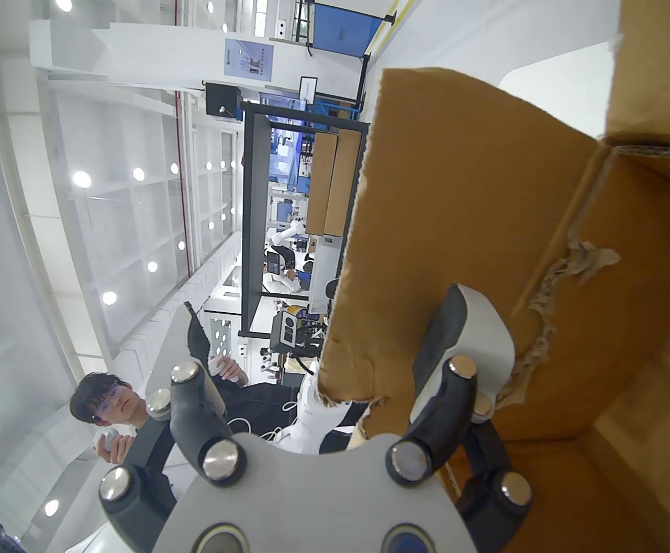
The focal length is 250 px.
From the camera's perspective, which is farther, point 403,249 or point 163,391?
point 403,249

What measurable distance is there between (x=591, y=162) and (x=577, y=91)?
10.57 inches

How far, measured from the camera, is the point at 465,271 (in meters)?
0.124

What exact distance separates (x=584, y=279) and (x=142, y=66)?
4709 mm

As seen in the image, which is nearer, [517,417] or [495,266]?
[495,266]

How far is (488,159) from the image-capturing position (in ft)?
0.353

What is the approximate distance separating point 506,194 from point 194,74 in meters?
4.305

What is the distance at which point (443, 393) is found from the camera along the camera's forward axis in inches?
2.78

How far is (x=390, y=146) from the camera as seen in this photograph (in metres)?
0.106

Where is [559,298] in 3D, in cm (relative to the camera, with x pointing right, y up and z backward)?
(12.6, -1.1, -13.7)

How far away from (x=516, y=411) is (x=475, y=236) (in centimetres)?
14.9

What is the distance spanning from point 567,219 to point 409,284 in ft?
0.273

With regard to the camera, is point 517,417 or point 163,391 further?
point 517,417

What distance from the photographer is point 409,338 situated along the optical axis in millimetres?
136

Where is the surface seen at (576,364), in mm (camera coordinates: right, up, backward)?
(167, -58, -166)

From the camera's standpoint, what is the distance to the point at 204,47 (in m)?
2.894

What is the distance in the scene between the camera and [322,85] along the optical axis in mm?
3170

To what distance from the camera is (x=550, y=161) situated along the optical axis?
10.8cm

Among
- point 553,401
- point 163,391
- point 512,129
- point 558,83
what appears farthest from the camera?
point 558,83

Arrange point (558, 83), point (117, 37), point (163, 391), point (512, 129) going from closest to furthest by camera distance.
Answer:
1. point (163, 391)
2. point (512, 129)
3. point (558, 83)
4. point (117, 37)

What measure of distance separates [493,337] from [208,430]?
8.7 centimetres

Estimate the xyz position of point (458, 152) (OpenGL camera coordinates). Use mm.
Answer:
(55, 54, -107)

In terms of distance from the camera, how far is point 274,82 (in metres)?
3.073
